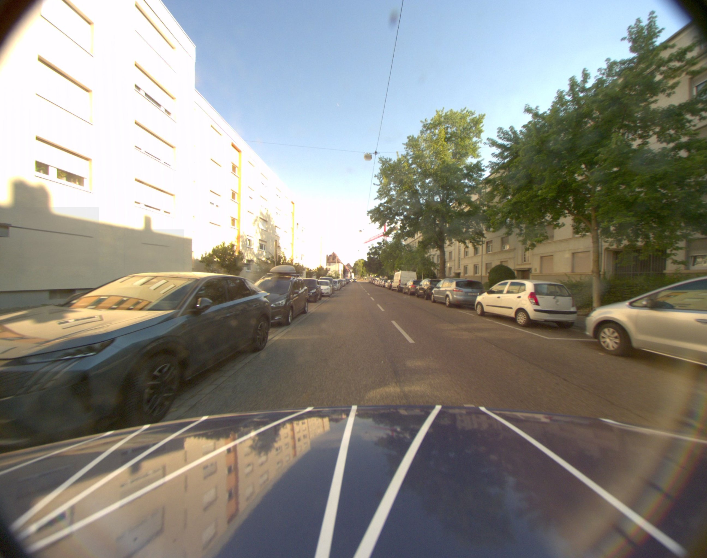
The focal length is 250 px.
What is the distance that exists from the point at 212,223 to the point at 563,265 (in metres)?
31.1

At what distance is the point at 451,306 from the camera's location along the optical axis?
13.1 metres

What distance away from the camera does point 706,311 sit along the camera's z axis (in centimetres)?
467

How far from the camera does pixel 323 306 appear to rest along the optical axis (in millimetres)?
15024

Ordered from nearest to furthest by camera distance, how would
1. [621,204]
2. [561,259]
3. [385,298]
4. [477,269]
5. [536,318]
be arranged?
[536,318] → [621,204] → [385,298] → [561,259] → [477,269]

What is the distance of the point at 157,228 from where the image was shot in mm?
13236

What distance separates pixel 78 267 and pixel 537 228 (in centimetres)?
2102

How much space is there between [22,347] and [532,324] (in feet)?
33.1

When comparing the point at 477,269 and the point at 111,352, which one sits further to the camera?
the point at 477,269

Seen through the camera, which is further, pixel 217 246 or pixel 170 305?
pixel 217 246

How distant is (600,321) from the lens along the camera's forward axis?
5.21 metres

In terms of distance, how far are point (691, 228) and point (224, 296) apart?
15619 mm

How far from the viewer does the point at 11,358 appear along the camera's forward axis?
205 centimetres

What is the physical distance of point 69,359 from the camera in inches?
81.7

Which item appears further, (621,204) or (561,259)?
(561,259)

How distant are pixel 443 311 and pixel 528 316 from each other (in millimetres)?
4746

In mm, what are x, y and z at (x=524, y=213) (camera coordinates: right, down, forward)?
(8090, -3258, 11834)

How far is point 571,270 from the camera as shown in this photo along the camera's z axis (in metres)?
21.1

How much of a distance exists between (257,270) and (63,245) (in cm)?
2080

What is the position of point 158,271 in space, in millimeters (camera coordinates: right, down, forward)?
(-10603, -575, 13414)

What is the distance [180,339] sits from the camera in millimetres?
3056

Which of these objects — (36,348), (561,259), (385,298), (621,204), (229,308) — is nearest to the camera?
(36,348)

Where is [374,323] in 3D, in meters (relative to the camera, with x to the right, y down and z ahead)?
(0.72, 1.52, 9.05)
